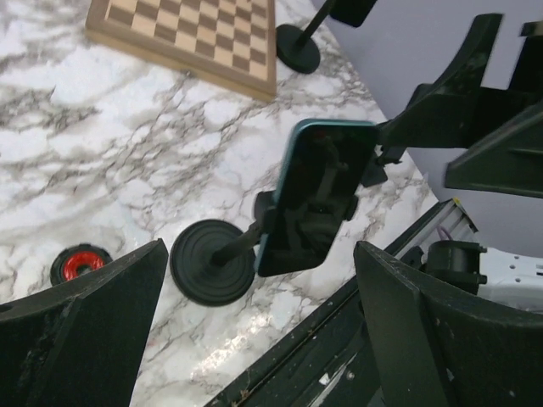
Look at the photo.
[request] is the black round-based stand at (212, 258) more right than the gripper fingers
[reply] No
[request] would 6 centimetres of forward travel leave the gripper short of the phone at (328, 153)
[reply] Yes
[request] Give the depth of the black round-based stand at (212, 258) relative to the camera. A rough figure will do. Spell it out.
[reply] Forty-one centimetres
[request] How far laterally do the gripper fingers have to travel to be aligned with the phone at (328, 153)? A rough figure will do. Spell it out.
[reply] Four centimetres to the right
